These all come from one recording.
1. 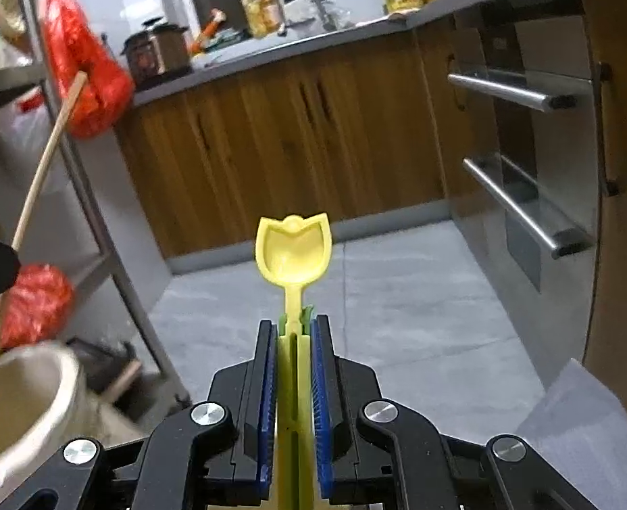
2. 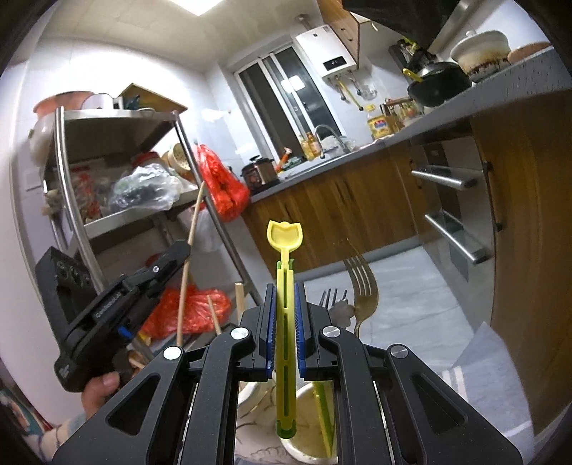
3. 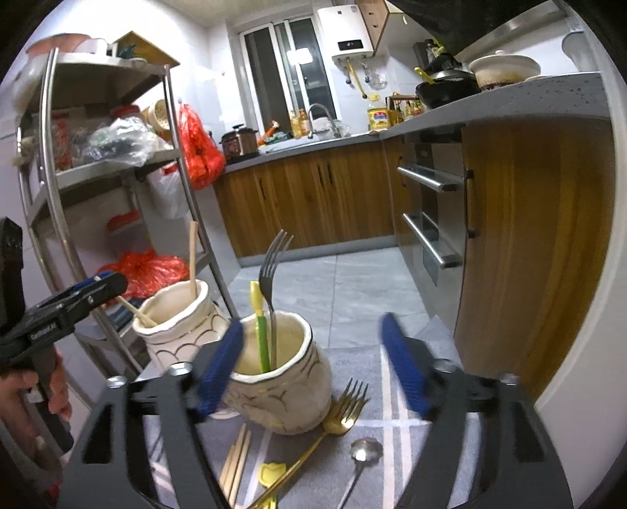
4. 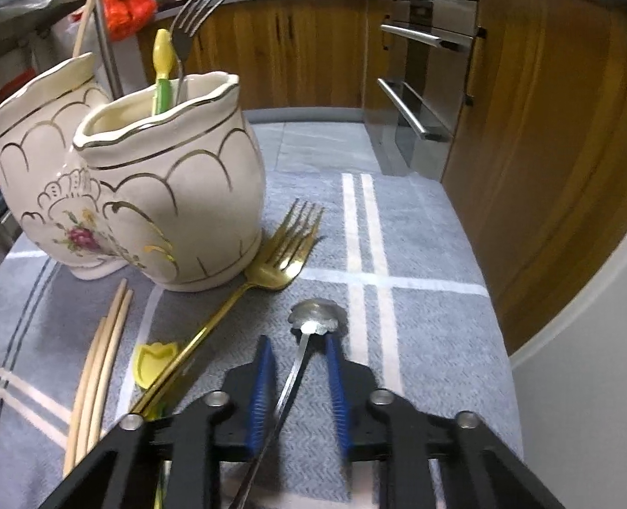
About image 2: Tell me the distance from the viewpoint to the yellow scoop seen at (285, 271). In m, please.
0.131 metres
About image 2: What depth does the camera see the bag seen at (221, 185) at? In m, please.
1.423 metres
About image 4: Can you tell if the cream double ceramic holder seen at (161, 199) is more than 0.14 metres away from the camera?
no
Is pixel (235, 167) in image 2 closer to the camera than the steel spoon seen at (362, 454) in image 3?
no
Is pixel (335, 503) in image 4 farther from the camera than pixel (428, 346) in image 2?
no
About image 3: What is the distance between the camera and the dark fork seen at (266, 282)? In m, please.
0.203 metres
